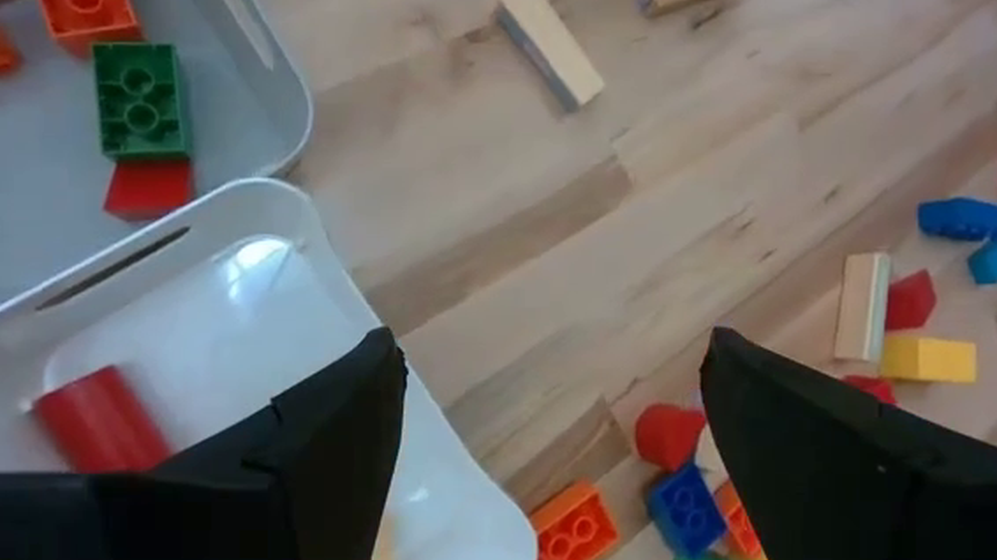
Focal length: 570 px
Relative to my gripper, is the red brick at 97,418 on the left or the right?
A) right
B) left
B

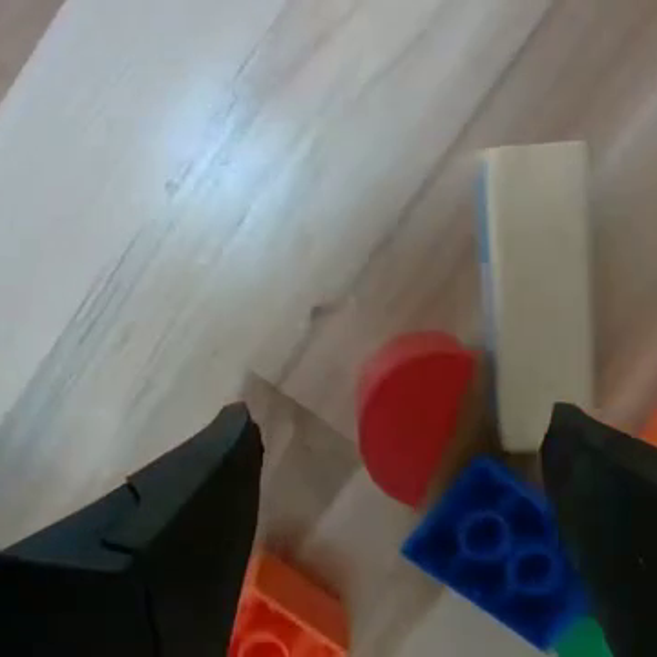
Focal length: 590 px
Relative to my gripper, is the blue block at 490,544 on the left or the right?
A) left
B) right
B

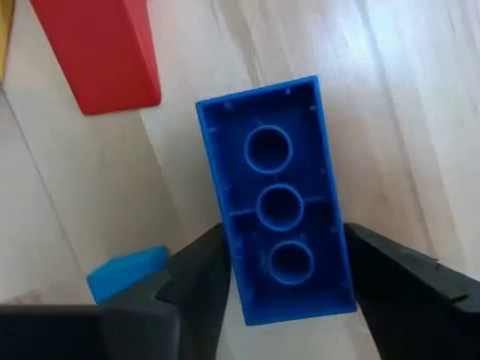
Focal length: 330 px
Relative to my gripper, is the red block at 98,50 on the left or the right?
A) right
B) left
B

